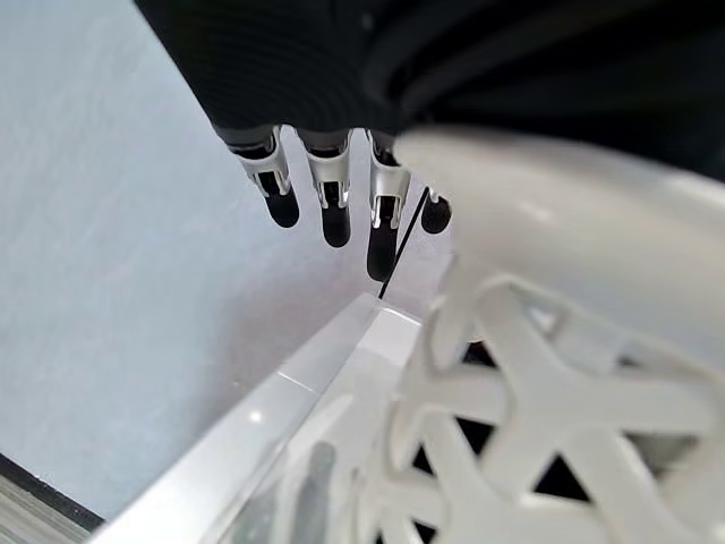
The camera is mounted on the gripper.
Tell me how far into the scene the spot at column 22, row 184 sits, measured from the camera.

59.2 cm

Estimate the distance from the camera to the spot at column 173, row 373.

59.9 cm

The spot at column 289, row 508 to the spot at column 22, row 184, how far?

75.3 cm

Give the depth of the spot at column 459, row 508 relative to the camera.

8.9 cm

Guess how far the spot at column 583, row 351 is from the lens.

7.2 cm

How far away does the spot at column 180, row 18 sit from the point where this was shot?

8.6 cm

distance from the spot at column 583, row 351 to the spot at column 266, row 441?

16.4 cm

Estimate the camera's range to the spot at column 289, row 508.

16.3 cm

